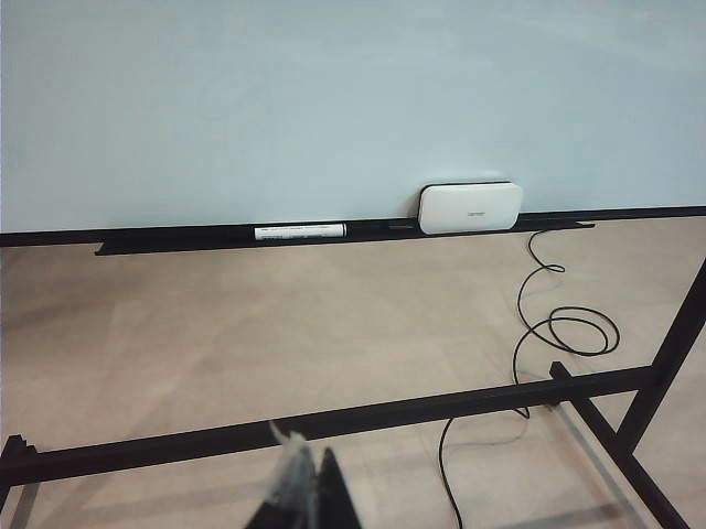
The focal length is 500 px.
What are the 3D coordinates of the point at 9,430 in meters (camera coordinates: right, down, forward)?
(-0.822, 0.384, 1.165)

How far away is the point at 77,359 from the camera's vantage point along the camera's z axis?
1373 mm

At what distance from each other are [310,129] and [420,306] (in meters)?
1.168

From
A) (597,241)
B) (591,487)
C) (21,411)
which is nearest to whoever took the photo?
(591,487)

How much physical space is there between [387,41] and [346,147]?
117 millimetres

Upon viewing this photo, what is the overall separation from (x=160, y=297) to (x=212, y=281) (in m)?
0.172

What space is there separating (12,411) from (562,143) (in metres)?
1.341

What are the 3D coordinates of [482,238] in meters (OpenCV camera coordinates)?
(0.498, -0.113, 2.080)

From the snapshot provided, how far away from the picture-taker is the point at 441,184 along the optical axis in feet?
2.031

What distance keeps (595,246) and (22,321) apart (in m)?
2.065

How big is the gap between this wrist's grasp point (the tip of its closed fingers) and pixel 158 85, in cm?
48.7

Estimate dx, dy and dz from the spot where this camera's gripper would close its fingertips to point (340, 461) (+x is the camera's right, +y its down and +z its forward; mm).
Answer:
(-42, 407, 1046)

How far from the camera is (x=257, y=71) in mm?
503

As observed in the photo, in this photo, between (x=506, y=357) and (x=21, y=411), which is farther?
(x=506, y=357)

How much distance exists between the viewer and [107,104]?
1.605 ft

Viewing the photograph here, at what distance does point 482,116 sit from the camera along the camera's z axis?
0.583 metres

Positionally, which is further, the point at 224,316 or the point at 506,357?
the point at 224,316

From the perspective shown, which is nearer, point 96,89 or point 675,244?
point 96,89

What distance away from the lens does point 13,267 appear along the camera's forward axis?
1731mm

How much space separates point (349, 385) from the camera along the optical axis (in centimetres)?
134.2

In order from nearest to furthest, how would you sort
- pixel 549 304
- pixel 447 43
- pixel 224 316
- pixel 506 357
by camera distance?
pixel 447 43 → pixel 506 357 → pixel 224 316 → pixel 549 304

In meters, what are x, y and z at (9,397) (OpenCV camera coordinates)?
(-0.880, 0.328, 1.248)

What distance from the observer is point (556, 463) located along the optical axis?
1167 millimetres

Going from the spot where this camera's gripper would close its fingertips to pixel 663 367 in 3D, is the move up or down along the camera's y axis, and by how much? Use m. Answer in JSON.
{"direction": "down", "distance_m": 0.155}

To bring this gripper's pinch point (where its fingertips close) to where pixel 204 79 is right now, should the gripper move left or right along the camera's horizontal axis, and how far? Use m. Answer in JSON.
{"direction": "left", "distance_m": 0.147}

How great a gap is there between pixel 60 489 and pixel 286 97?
39.39 inches

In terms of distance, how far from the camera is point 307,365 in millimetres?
1396
